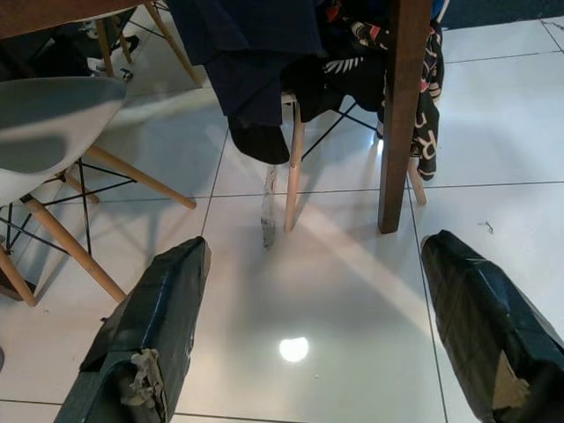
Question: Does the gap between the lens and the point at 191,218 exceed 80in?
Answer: Nope.

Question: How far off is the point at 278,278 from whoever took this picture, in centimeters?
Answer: 84.1cm.

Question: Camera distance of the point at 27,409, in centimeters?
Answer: 76.6cm.

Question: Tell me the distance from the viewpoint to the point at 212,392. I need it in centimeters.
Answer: 71.7cm.

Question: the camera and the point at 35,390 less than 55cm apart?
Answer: Nope.

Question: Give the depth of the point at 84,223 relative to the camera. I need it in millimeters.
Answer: 1040mm.

